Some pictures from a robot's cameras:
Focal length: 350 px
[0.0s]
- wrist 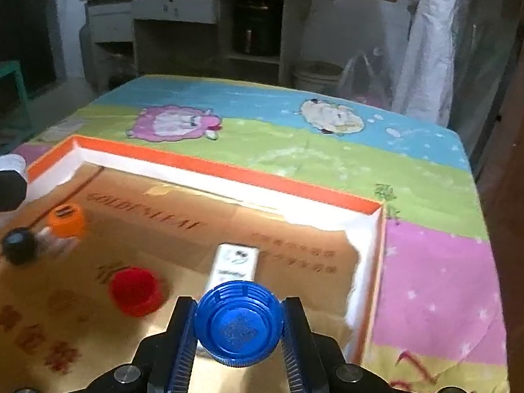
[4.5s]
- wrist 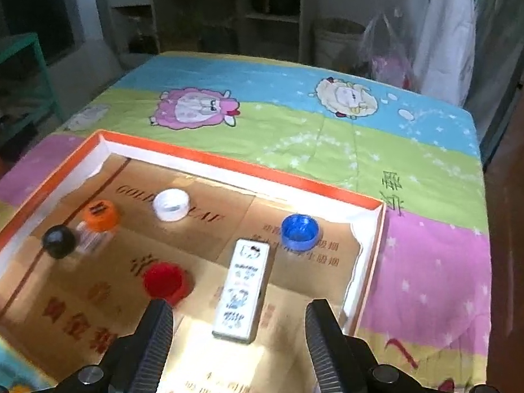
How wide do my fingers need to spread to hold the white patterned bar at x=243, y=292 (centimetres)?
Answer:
about 2.9 cm
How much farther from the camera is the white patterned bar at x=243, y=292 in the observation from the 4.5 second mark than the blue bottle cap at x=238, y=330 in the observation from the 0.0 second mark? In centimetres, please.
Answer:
12.4 cm
